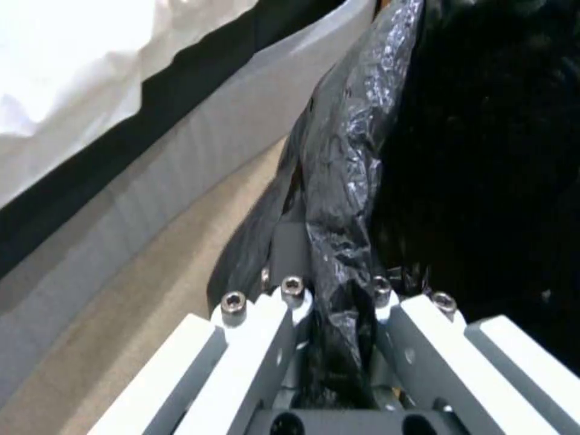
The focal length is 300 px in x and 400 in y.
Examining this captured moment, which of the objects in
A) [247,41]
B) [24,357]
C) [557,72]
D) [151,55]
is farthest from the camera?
[247,41]

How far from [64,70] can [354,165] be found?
0.291m

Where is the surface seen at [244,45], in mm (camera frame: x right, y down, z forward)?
(-93, -258, 592)

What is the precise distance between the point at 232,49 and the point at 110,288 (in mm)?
406

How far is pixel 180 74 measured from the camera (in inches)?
18.37

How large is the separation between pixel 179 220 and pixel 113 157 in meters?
0.230

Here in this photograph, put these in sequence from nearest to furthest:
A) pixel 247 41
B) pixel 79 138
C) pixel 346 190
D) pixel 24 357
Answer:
pixel 346 190
pixel 79 138
pixel 24 357
pixel 247 41

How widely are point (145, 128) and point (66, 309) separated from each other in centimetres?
26.7

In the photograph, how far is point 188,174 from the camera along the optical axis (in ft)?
1.962

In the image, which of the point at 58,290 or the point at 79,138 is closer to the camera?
the point at 79,138

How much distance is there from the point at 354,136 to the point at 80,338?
0.561 metres

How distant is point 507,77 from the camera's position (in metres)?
0.175

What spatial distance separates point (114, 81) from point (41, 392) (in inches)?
15.26

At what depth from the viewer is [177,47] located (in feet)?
1.373

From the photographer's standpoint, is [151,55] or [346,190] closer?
[346,190]

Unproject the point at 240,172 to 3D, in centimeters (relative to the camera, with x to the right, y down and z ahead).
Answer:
(-12.1, -7.9, 71.7)

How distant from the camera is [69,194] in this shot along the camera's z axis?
36.3 centimetres

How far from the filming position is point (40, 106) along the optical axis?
0.260 meters

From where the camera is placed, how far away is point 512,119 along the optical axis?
0.186 metres

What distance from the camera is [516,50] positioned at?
165 millimetres

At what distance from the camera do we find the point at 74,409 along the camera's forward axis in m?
0.434

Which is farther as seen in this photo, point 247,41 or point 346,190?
point 247,41

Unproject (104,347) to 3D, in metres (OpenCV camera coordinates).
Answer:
(-0.309, 0.165, 0.483)
